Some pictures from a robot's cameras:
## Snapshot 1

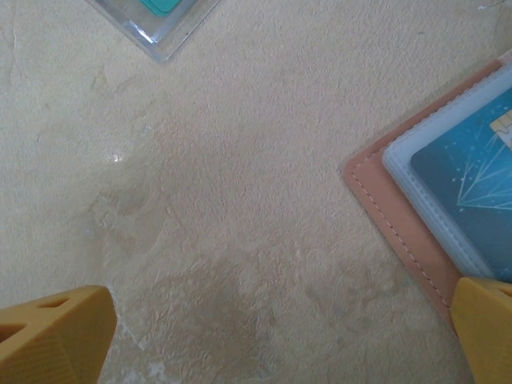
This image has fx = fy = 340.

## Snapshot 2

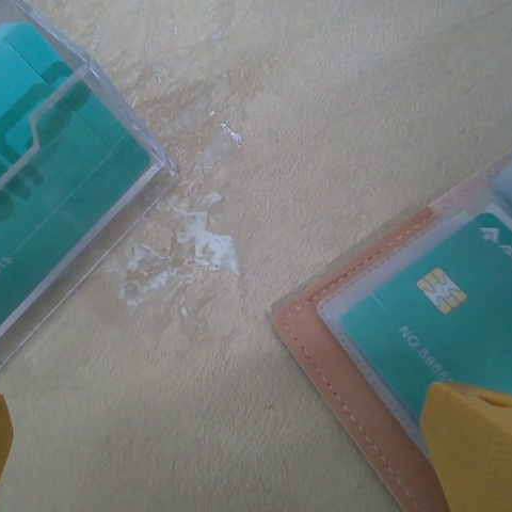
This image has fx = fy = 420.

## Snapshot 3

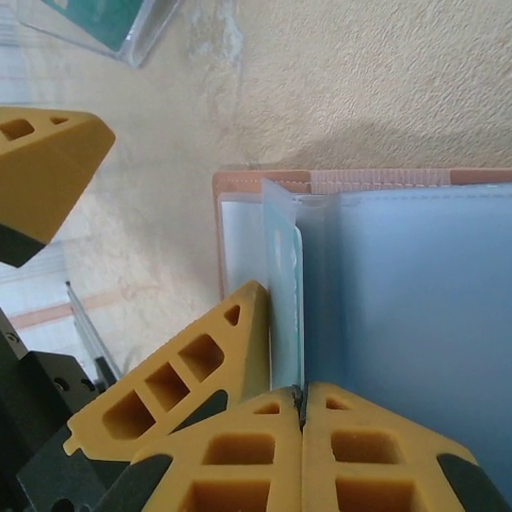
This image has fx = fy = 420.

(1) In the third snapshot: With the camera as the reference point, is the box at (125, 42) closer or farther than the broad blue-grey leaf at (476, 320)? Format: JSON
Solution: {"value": "farther"}
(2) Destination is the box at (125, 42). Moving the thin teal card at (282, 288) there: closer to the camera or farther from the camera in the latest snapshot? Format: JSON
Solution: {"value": "farther"}
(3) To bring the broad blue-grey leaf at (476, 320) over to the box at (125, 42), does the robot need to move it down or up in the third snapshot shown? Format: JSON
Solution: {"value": "up"}
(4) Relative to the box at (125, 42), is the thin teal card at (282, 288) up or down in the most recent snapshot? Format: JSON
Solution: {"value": "down"}
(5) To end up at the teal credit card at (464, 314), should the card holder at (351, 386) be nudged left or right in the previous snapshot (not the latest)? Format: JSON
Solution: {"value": "right"}
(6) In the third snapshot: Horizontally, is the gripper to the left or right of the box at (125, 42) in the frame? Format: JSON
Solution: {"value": "right"}
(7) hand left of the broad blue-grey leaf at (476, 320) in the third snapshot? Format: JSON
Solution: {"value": true}
